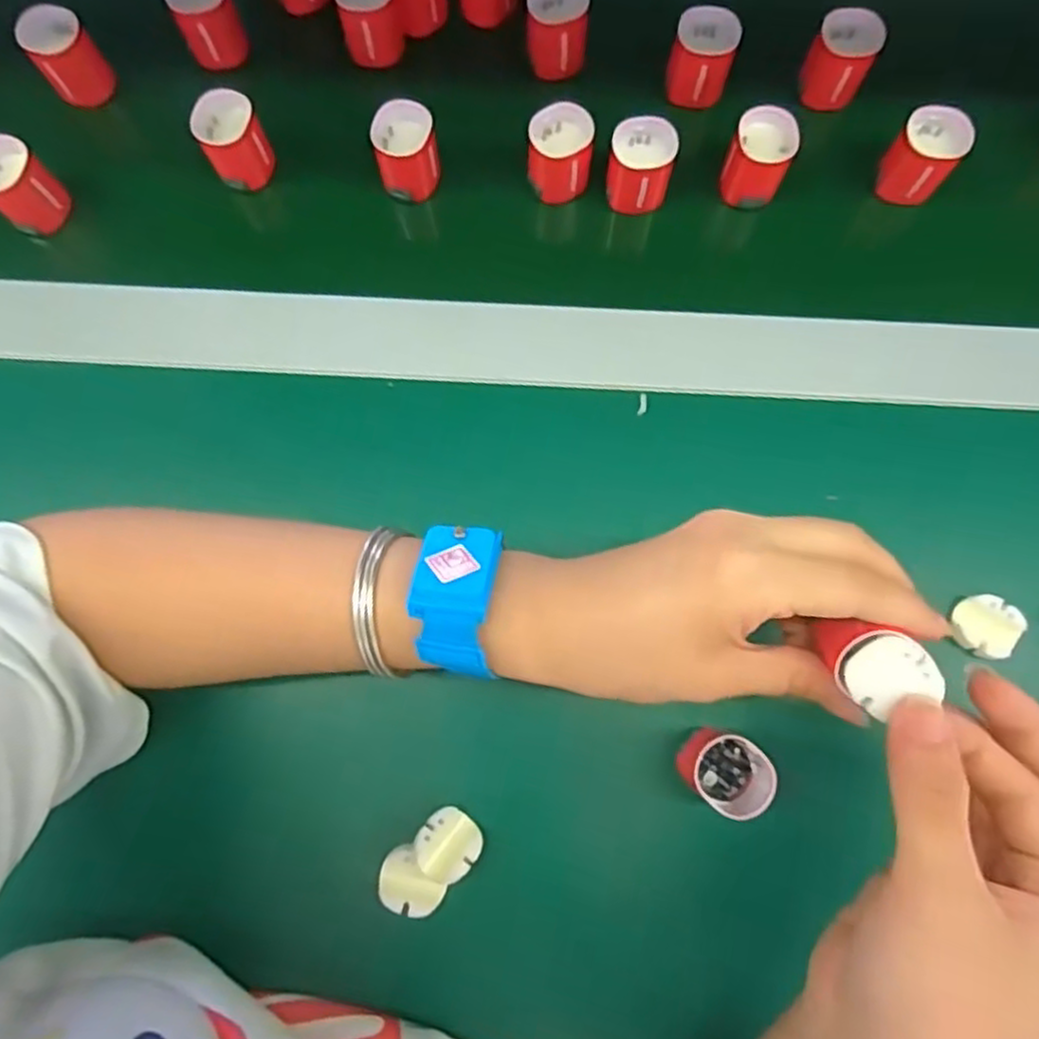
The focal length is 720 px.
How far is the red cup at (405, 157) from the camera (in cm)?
35.8
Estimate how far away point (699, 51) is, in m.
0.351
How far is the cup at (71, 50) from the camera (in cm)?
37.4
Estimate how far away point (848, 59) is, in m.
0.347
